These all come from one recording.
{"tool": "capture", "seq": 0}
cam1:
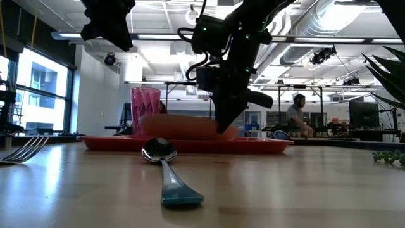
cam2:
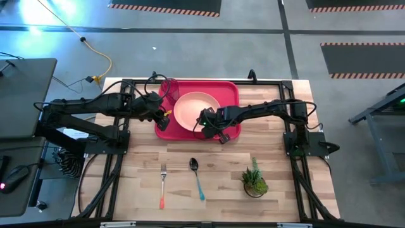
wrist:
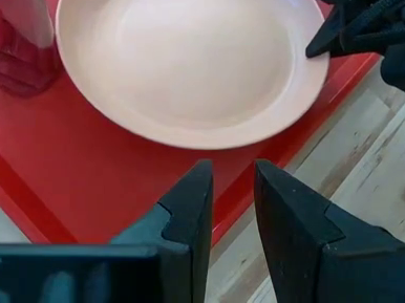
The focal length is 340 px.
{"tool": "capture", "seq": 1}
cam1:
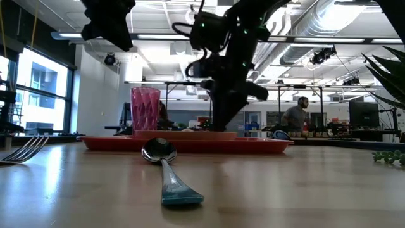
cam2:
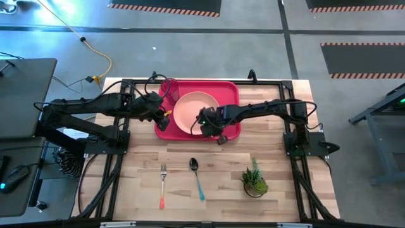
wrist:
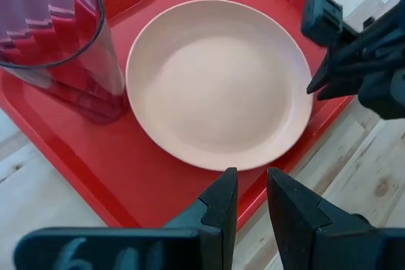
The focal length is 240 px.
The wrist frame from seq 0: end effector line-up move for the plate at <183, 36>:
Left 35 millimetres / up 13 millimetres.
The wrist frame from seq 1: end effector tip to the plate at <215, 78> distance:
267 millimetres.
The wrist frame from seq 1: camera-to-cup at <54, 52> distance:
221 millimetres.
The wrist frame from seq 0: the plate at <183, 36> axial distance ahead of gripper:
264 millimetres.
